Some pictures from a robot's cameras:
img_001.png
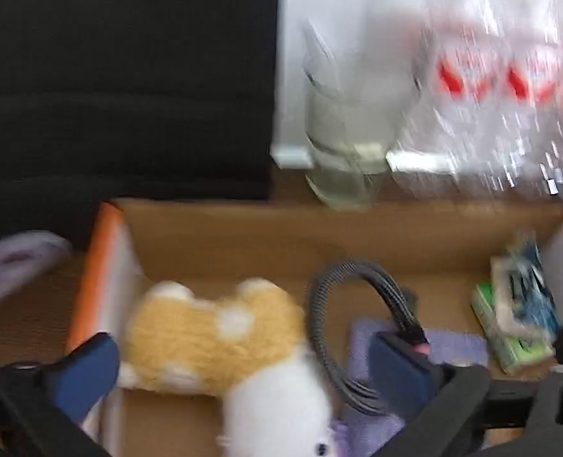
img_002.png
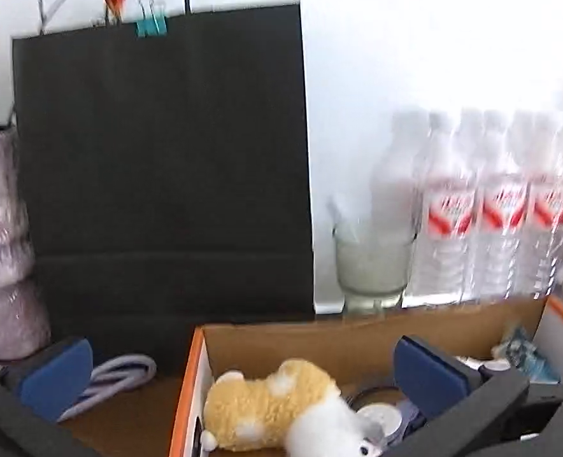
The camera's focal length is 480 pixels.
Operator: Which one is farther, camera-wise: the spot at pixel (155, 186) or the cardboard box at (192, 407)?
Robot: The spot at pixel (155, 186).
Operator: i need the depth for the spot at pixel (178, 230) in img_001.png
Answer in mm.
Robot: 290 mm.
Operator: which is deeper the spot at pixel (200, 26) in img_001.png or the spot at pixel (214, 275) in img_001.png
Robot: The spot at pixel (214, 275) in img_001.png.
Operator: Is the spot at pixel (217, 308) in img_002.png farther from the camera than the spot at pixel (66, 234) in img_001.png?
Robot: Yes.
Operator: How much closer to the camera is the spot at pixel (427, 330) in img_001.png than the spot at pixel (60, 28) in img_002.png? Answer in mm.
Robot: 66 mm.
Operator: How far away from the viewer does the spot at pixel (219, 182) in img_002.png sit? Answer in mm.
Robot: 371 mm.
